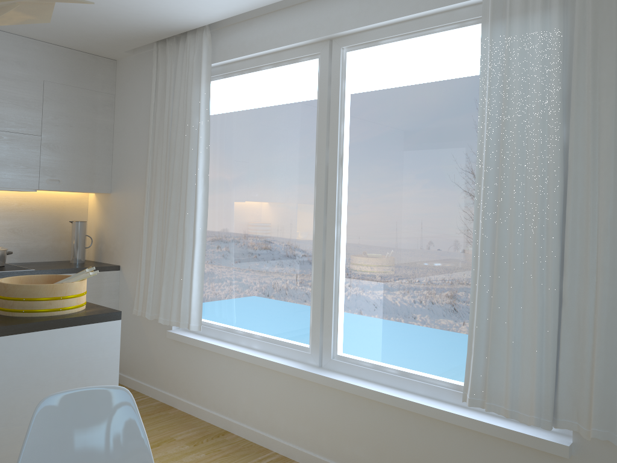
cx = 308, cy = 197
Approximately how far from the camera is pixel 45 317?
2.29m

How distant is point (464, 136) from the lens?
2.61 m

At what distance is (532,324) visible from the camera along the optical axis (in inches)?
84.7

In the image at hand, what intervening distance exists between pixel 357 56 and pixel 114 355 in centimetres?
202

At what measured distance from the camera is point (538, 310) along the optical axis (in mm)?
2131

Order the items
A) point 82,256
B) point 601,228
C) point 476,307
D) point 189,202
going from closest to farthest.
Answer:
point 601,228
point 476,307
point 189,202
point 82,256

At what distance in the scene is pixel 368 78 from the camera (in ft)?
9.82

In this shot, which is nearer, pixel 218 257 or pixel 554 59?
pixel 554 59

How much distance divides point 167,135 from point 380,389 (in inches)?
93.5

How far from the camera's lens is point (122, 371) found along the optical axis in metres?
4.34

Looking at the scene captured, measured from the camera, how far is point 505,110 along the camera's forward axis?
2298 mm

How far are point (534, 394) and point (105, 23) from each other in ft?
11.2

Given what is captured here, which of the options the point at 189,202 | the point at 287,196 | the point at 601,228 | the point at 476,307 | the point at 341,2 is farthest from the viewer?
the point at 189,202

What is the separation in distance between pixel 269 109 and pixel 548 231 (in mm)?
1961

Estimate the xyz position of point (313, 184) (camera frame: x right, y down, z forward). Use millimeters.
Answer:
(27, -79, 3226)

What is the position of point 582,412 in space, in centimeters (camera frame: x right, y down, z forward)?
(105, 82, 204)

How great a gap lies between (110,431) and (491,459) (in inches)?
65.6

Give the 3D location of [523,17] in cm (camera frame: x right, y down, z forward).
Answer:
(92, -77, 228)

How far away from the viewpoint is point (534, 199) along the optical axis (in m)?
2.20

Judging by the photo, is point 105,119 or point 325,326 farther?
point 105,119

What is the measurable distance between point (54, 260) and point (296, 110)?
2.70 m

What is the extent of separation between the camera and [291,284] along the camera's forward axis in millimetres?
3301
